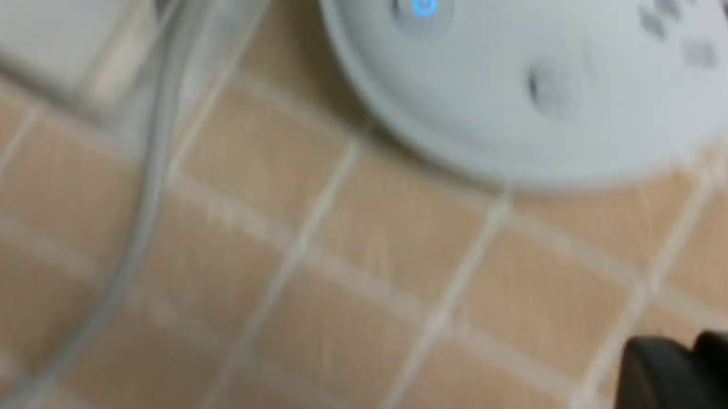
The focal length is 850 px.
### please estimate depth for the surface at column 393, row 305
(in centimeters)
26.2 cm

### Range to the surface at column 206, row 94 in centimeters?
26.7 cm

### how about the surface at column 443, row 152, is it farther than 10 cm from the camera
yep

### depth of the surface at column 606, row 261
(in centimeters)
25.5 cm

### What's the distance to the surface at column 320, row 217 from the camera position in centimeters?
26.4 cm

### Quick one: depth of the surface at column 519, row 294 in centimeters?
25.8 cm

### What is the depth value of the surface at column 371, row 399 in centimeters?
26.1 cm

